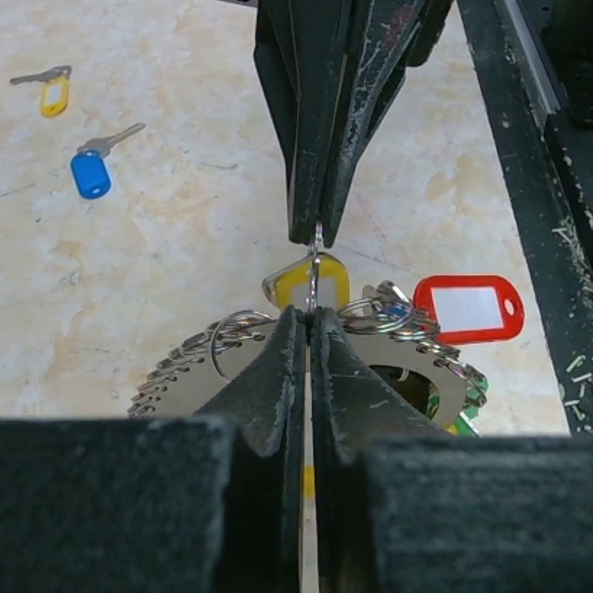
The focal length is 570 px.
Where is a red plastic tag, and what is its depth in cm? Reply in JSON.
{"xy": [476, 308], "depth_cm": 18.0}
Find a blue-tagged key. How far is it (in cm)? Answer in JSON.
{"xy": [89, 168], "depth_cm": 39.2}
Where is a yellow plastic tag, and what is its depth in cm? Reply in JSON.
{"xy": [54, 103], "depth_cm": 45.4}
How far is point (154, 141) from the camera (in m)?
0.42
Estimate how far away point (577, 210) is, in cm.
34.8
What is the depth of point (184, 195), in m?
0.38
